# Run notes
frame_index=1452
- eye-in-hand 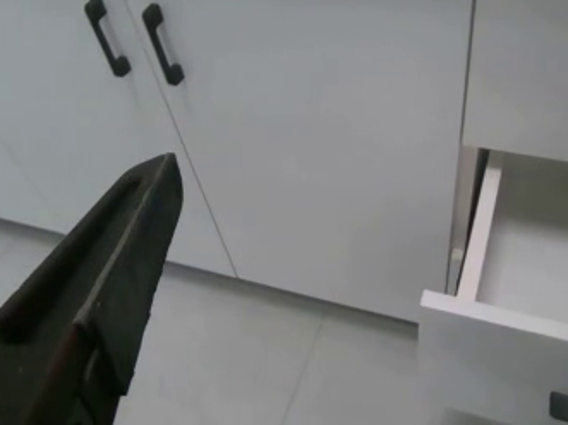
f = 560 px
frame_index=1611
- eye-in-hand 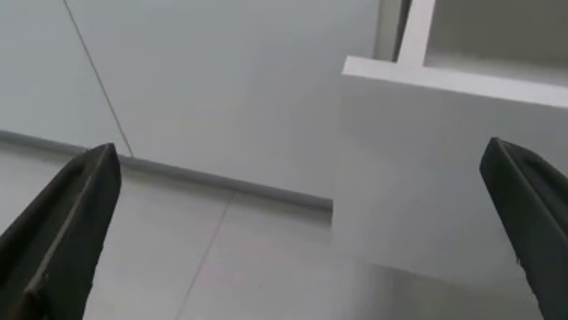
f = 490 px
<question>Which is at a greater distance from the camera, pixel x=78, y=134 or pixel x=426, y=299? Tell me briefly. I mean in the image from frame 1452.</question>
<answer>My answer is pixel x=78, y=134.</answer>
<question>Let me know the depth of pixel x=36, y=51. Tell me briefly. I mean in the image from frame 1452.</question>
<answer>Depth: 30.2 in.</answer>
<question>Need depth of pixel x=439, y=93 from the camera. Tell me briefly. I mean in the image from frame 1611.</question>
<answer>I'd say 11.4 in.</answer>
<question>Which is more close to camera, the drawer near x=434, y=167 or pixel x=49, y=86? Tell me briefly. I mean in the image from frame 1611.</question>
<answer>The drawer near x=434, y=167 is in front.</answer>
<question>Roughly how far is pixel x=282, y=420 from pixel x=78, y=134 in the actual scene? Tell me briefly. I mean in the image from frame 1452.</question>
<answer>About 22.5 in, straight-line.</answer>
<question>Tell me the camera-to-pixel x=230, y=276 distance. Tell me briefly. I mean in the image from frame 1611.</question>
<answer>That's 30.7 in.</answer>
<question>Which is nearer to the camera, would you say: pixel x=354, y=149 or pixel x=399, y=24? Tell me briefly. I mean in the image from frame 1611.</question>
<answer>Pixel x=354, y=149.</answer>
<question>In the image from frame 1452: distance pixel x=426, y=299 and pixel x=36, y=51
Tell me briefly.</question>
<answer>Straight line: 23.5 in.</answer>
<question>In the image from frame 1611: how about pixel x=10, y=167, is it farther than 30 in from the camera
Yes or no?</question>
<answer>yes</answer>
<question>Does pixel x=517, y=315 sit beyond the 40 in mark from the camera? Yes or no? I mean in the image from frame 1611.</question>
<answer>no</answer>
